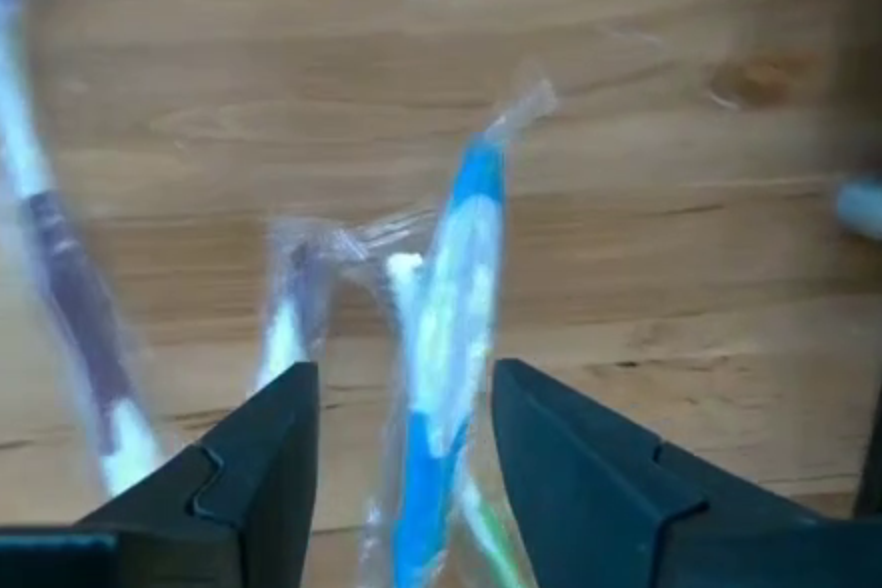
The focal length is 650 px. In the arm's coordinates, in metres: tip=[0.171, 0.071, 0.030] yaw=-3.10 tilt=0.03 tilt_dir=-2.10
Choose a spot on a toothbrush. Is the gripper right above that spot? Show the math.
Toothbrush: pixel (451, 325)
Where the gripper would land: (397, 289)
Offset right in the picture ≈ 0.010 m
Offset up in the picture ≈ -0.003 m
Picture right, in the arm's axes = (cos(yaw), sin(yaw)) = (cos(-3.10), sin(-3.10)) = (-0.999, -0.042)
Picture up, in the arm's axes = (-sin(yaw), cos(yaw)) = (0.042, -0.999)
Move = offset right × picture right + offset up × picture up = 0.010 × (-0.999, -0.042) + (-0.003) × (0.042, -0.999) = (-0.010, 0.003) m
New position = tip + move = (0.171, 0.071) + (-0.010, 0.003) = (0.161, 0.074) m
Distance to move = √((-0.010)² + 0.003²) = 0.010 m
Lined up (within 0.02 m)? 0.010 < 0.02, so yes
